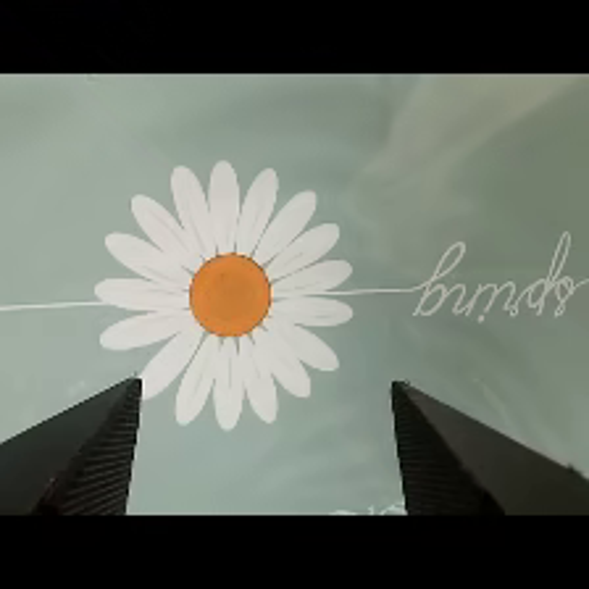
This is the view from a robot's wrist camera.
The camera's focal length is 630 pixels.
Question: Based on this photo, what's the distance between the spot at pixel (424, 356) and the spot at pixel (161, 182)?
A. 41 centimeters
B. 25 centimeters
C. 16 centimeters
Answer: C. 16 centimeters

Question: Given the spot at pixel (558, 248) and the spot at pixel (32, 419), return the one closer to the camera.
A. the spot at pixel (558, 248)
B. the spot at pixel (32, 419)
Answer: B. the spot at pixel (32, 419)

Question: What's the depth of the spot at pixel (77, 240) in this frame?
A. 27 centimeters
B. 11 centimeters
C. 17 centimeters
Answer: A. 27 centimeters

